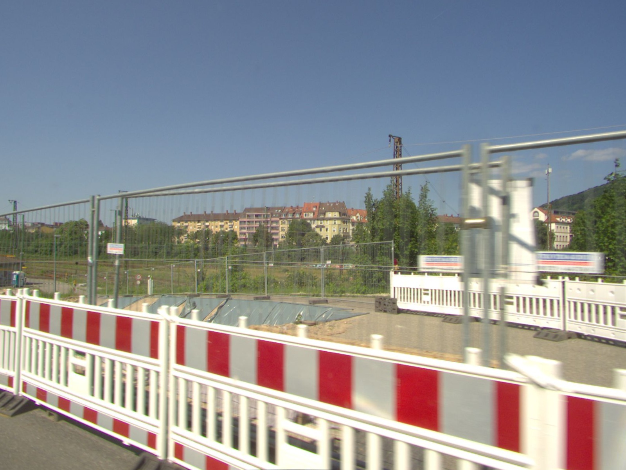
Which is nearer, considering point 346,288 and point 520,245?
point 520,245

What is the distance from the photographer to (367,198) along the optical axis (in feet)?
63.4

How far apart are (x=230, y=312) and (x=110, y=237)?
1214 centimetres

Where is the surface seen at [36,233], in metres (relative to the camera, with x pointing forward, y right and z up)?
(4.25, -3.19, 0.02)

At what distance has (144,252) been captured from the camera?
128 inches

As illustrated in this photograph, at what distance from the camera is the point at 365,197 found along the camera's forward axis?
19318 mm

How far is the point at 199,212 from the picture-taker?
308 cm

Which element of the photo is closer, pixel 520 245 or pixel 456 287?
pixel 520 245

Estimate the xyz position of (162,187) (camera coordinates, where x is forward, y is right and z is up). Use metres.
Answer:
(3.22, -1.28, 0.39)

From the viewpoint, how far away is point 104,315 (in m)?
23.5

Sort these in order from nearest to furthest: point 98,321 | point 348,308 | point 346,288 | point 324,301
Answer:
point 348,308
point 324,301
point 346,288
point 98,321

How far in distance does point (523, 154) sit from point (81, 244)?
4.03 m

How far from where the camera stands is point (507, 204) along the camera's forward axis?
2.28 meters

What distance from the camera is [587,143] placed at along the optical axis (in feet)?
5.89

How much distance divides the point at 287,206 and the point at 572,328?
23.5 ft

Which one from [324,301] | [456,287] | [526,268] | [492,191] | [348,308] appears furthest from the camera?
[324,301]

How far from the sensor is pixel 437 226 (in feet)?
61.7

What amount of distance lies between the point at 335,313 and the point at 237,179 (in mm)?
8406

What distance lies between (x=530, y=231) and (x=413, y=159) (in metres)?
0.78

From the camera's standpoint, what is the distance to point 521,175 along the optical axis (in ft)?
6.85

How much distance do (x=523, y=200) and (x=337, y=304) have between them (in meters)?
11.5

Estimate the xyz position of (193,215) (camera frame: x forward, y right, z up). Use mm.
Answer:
(3022, -953, 149)

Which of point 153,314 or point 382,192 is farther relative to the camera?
point 153,314
